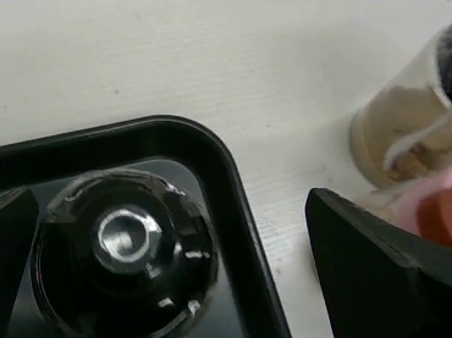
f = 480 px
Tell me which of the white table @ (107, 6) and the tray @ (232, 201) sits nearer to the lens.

The tray.

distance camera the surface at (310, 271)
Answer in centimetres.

Around 26.8 centimetres.

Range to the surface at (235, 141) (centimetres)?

Around 28.5 centimetres.

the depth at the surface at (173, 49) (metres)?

Around 0.298 metres.

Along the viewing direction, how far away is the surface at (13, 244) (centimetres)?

Around 12.9 centimetres.

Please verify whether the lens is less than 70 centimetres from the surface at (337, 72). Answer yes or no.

Yes.

